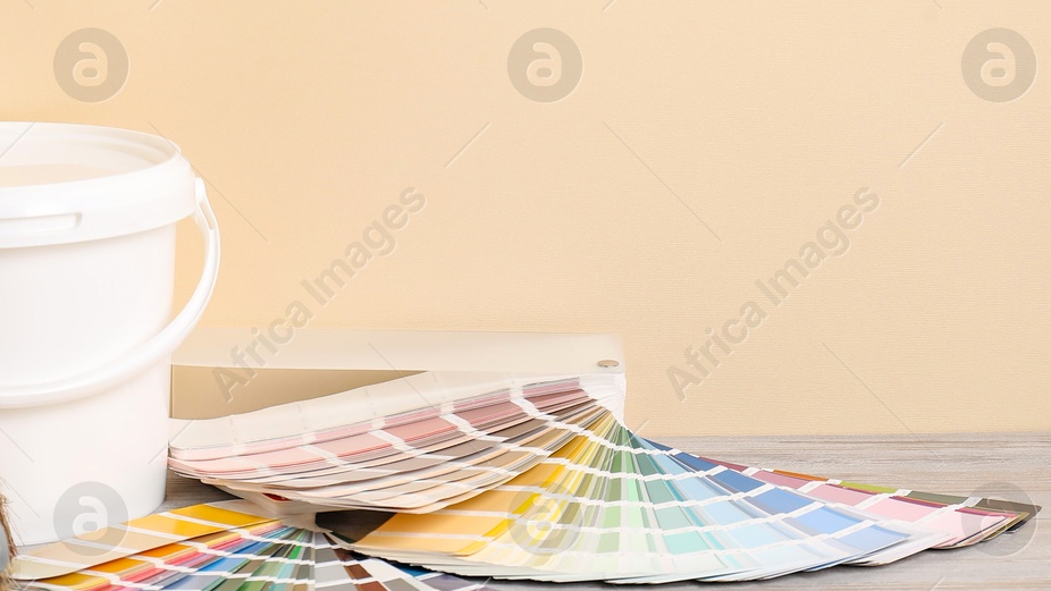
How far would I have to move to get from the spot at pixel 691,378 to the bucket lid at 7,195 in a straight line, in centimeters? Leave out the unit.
43
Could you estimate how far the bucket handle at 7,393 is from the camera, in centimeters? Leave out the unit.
89
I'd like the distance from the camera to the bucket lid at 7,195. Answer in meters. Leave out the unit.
0.87
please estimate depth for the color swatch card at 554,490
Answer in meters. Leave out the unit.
0.93
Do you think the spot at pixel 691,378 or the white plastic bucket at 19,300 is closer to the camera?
white plastic bucket at 19,300
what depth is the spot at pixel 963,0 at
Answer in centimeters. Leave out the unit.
106
